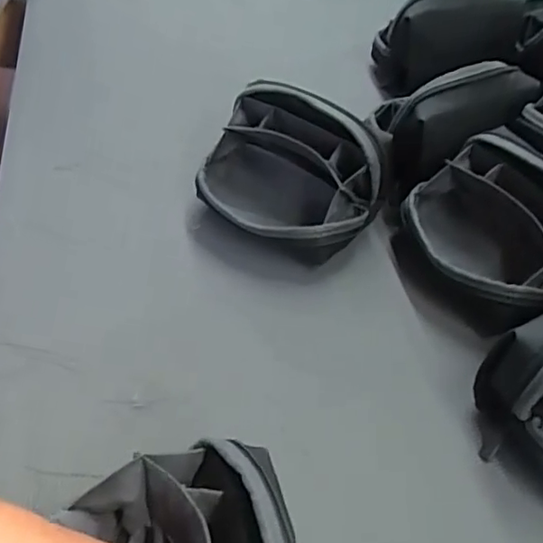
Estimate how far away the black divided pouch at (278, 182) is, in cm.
55.3
